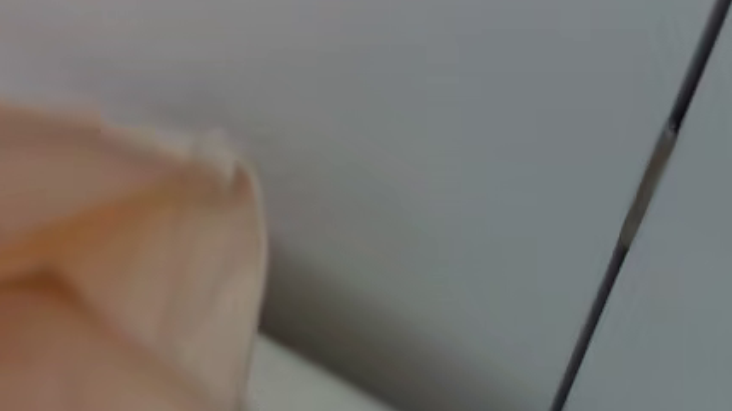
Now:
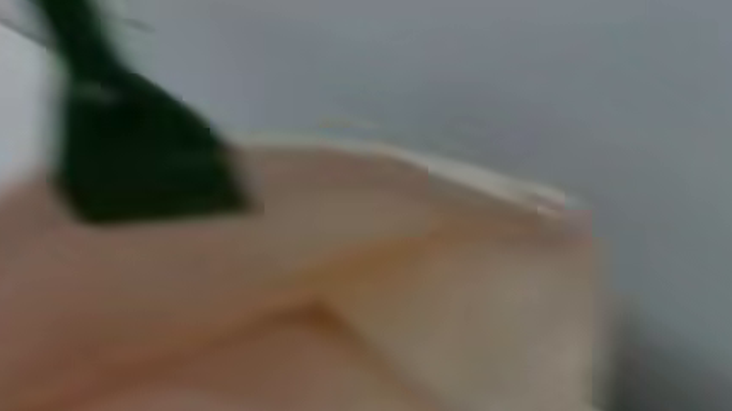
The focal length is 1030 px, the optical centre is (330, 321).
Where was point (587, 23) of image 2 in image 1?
[315, 14]
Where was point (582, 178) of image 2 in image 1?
[318, 161]
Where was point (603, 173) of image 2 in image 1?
[335, 156]
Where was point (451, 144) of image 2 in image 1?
[200, 125]
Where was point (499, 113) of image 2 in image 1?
[242, 97]
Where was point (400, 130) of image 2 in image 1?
[153, 110]
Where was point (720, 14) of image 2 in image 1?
[425, 12]
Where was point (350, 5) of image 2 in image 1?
out of view
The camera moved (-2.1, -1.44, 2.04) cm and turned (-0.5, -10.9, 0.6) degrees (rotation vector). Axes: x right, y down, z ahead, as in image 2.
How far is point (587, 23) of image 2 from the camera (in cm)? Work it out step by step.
Same point in image 1: (315, 14)
Lens distortion: small
Corrected for the turn = (315, 14) rotated by (0.5, 10.9, -0.6) degrees = (510, -1)
Parallax in x = 510 − 587 = -77 px
Pixels from centre = 510 − 330 = 180 px
Depth = (focal length × move right − pixels from centre × move ahead) ÷ parallax = (1030 × (-2.1) − 180 × 2.04) ÷ (-77) = (-2163 − 367.2) ÷ (-77) = -2530.2 ÷ (-77) = 32.9 cm
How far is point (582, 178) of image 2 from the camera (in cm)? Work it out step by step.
Same point in image 1: (318, 161)
Lens distortion: small
Corrected for the turn = (318, 161) rotated by (0.5, 10.9, -0.6) degrees = (514, 148)
Parallax in x = 514 − 582 = -68 px
Pixels from centre = 514 − 330 = 184 px
Depth = (focal length × move right − pixels from centre × move ahead) ÷ parallax = (1030 × (-2.1) − 184 × 2.04) ÷ (-68) = (-2163 − 375.36) ÷ (-68) = -2538.36 ÷ (-68) = 37.3 cm
